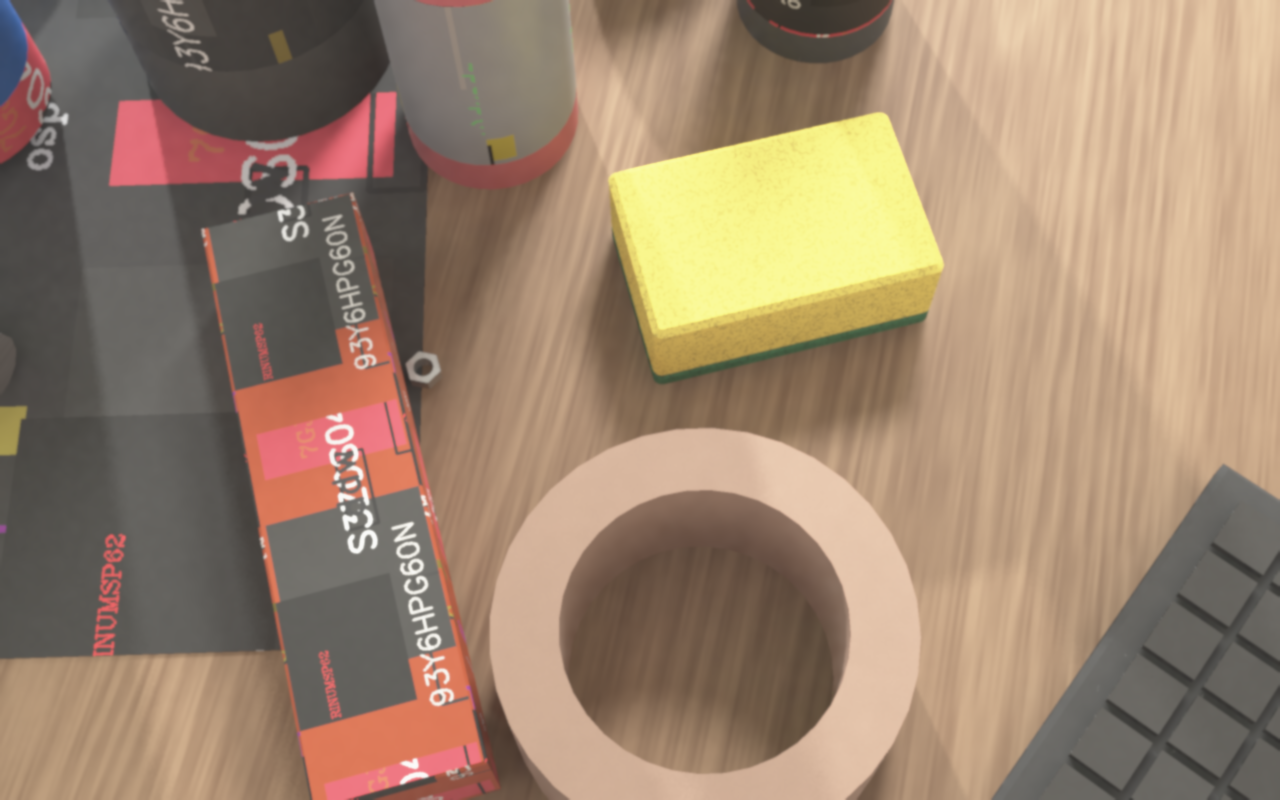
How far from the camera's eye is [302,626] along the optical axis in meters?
0.43

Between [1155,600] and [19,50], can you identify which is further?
[19,50]

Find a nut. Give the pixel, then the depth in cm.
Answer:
(422, 361), 50.1 cm

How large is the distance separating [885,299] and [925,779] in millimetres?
140

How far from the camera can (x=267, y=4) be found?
1.563ft

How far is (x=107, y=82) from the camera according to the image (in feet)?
1.80

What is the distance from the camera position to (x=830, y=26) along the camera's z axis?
52.8cm

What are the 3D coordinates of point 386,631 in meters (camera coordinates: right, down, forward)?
(-0.067, 0.062, 0.429)

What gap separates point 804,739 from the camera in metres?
0.41

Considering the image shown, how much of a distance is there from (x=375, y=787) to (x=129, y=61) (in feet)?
0.91

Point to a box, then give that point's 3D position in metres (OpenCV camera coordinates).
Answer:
[345, 512], at (-0.081, 0.031, 0.443)

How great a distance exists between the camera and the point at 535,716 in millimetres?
411

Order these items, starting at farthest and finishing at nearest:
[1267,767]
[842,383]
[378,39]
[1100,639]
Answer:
[378,39], [842,383], [1100,639], [1267,767]

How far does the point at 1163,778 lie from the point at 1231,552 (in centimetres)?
6.9

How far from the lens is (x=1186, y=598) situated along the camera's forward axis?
45.3 centimetres

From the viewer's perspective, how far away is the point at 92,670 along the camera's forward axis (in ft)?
1.53

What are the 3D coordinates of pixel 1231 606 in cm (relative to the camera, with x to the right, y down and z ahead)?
(16.6, 5.8, 45.2)

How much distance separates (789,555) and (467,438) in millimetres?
107
